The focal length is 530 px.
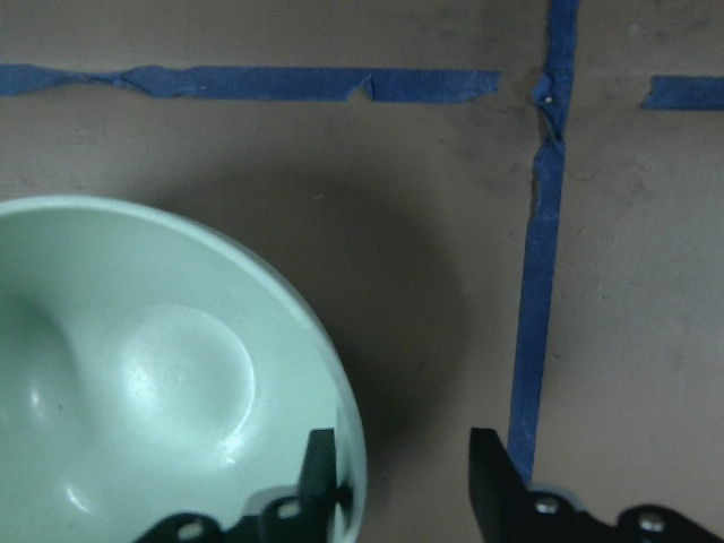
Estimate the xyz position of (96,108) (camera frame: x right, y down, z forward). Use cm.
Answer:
(-8.5, -5.2, 16.6)

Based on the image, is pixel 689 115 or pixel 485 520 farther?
pixel 689 115

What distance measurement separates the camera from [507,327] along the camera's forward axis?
176 millimetres

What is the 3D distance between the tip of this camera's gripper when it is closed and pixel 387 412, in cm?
2.6

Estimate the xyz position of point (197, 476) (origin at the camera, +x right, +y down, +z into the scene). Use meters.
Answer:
(-0.057, 0.070, 0.179)

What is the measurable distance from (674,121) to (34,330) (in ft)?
0.685

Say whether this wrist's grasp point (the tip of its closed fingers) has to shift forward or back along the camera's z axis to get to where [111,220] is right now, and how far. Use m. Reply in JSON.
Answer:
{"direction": "back", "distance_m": 0.020}

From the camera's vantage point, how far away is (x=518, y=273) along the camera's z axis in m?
0.172

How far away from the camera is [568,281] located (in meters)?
0.172

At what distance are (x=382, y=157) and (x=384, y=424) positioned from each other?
92 millimetres

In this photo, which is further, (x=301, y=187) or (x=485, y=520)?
(x=301, y=187)

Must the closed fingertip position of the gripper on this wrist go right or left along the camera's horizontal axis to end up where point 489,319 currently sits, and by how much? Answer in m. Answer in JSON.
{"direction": "right", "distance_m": 0.030}

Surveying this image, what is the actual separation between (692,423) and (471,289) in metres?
0.091

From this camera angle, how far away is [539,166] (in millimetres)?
165

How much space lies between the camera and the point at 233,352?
17.2 cm

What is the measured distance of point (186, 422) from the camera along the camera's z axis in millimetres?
178

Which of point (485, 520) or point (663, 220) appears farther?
point (663, 220)

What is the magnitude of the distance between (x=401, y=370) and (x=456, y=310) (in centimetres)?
2.8

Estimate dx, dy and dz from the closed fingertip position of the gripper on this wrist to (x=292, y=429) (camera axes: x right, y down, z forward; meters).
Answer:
(-0.035, -0.007, 0.009)

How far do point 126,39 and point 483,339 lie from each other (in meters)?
0.149

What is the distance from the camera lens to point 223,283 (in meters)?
0.158

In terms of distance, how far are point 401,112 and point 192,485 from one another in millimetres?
141

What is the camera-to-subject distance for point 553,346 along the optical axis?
17.7cm

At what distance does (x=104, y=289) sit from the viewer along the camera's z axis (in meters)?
0.162

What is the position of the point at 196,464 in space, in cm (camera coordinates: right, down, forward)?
(-5.7, 6.6, 17.9)
